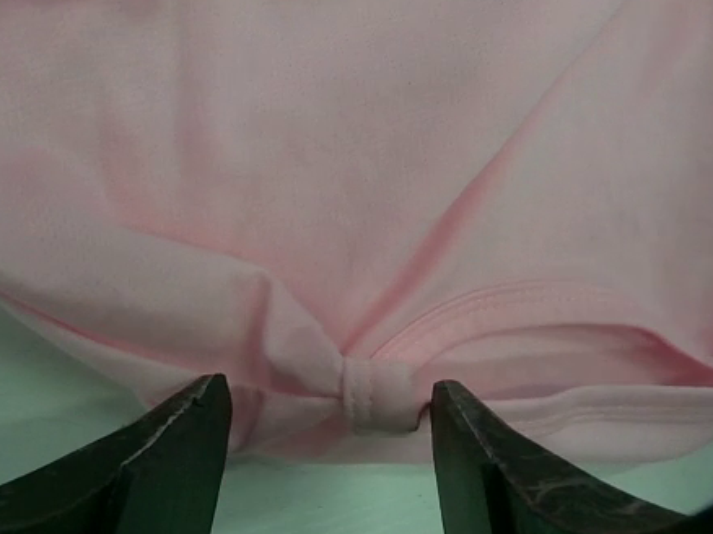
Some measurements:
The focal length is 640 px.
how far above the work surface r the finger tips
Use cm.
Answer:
2.6 cm
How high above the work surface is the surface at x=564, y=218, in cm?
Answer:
0.0 cm
